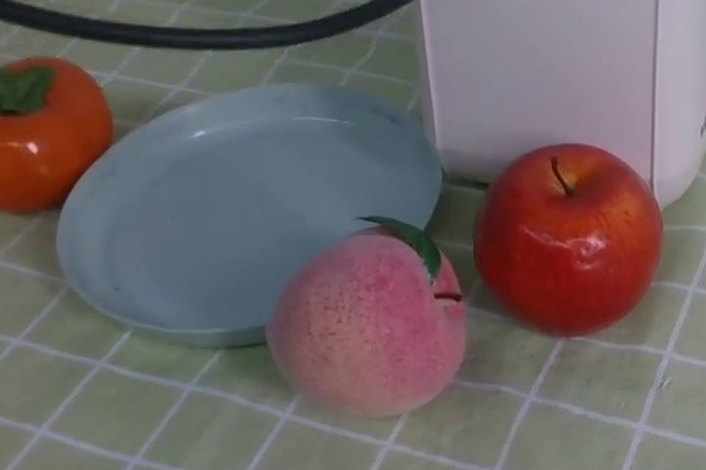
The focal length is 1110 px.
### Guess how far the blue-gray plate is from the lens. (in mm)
562 mm

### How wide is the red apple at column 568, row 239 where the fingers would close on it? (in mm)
78 mm

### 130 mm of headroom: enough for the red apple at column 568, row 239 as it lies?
Yes

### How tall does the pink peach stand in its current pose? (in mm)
76 mm

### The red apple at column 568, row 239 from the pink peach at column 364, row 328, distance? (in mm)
88 mm

